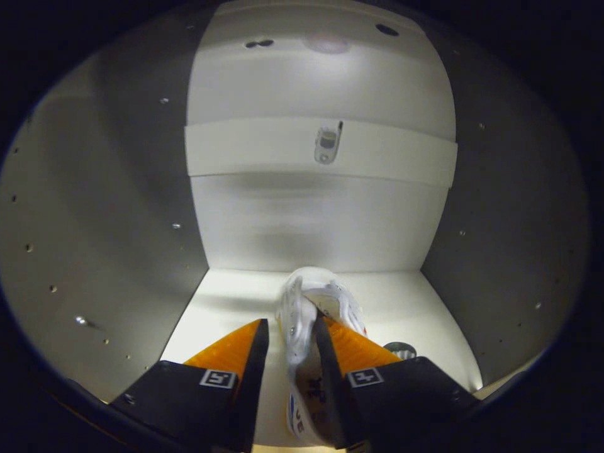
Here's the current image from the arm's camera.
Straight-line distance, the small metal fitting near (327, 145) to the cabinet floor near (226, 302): 9 inches.
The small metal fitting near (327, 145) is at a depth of 8 inches.
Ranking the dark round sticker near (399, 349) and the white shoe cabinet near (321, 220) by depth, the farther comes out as the white shoe cabinet.
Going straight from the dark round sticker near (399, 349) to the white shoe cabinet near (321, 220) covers 7 inches.
